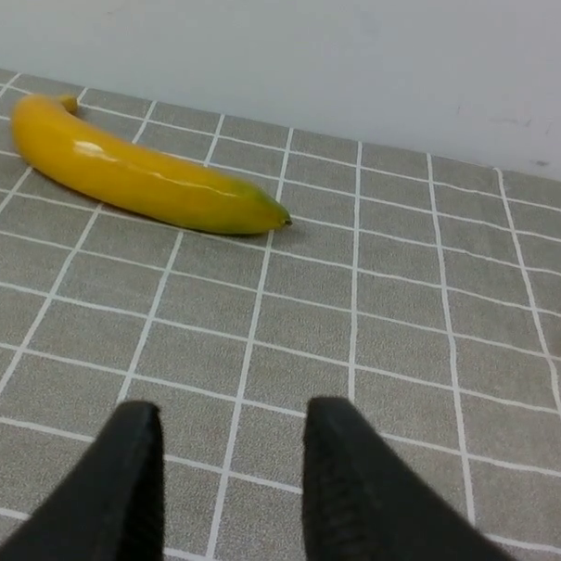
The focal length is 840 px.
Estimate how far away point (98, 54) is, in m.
0.605
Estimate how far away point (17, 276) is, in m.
0.420
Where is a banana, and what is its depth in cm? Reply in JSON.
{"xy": [138, 179], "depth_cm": 46.5}
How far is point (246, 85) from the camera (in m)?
0.600
